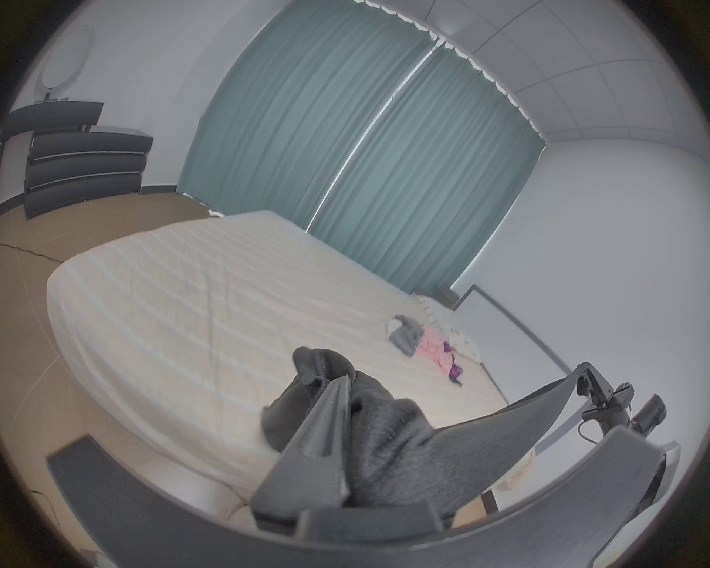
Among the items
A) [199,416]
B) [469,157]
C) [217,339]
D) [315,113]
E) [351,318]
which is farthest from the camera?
[469,157]

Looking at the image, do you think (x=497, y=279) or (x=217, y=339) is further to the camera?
(x=497, y=279)

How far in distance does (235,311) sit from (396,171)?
5.617 ft

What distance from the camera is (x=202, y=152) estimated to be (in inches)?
55.53

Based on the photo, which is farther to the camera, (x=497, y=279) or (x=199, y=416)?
(x=497, y=279)

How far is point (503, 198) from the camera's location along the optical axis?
1.66 meters

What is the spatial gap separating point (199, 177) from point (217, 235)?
1.67 m

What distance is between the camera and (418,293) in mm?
2014

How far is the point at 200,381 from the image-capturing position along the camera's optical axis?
273 millimetres

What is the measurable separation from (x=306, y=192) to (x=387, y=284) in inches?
44.40

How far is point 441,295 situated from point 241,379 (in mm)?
2081

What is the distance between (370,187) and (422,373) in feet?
5.09

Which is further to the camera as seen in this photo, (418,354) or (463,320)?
(463,320)

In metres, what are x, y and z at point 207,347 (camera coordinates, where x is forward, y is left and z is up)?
(0.335, 0.314, -0.135)

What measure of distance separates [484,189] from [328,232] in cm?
167.6

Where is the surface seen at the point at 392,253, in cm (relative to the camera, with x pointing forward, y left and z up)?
(190.9, -38.1, 30.7)

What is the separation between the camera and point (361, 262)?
193.4 cm

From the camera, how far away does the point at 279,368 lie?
1.338 ft

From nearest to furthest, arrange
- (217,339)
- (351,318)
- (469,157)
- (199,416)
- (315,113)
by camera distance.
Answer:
(199,416) → (217,339) → (351,318) → (315,113) → (469,157)

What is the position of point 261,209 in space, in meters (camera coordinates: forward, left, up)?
(1.717, 0.925, 0.746)

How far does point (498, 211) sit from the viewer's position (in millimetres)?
1727

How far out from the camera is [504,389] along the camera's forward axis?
958 mm

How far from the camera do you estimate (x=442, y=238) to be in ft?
6.08
